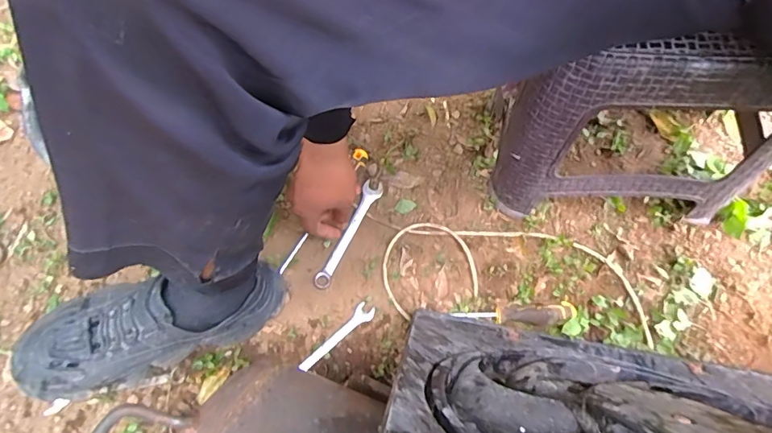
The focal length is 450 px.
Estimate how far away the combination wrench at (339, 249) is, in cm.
65.3
